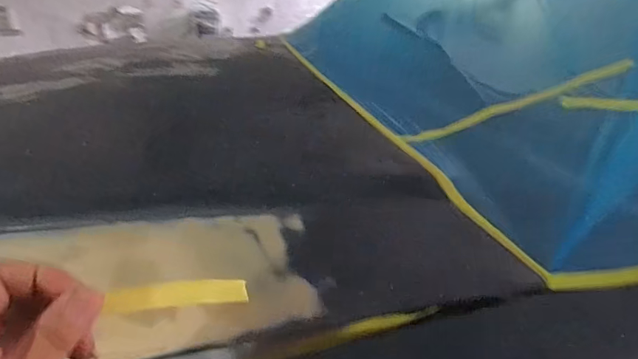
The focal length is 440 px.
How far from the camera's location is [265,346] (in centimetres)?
38.1

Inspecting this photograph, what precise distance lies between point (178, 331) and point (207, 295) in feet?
0.38

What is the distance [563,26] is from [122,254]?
2.207 feet

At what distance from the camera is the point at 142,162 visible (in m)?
0.75

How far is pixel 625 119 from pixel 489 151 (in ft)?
0.48

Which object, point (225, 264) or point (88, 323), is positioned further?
point (225, 264)

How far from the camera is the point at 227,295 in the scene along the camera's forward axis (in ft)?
0.86

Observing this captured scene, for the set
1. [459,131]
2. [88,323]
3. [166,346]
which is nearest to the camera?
[88,323]

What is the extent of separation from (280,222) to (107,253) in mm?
174

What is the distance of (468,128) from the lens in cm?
60.2

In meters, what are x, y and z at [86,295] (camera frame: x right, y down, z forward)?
(-0.120, 0.060, 0.225)

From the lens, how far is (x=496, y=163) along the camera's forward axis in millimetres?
547

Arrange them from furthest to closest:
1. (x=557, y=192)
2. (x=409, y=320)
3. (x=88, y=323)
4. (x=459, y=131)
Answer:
(x=459, y=131) → (x=557, y=192) → (x=409, y=320) → (x=88, y=323)

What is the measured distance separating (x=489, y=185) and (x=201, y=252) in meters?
0.35

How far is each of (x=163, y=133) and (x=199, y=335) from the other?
1.677 feet

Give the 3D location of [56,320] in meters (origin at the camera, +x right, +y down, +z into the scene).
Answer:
(-0.129, 0.069, 0.214)

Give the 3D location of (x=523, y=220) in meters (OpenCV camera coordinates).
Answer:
(0.227, 0.045, 0.484)

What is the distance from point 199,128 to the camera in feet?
2.56

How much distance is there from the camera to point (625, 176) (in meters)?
0.46

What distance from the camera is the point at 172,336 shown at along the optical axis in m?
0.35

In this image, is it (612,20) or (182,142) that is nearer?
(612,20)

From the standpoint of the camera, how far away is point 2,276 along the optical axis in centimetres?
21.2

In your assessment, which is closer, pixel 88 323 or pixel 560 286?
pixel 88 323
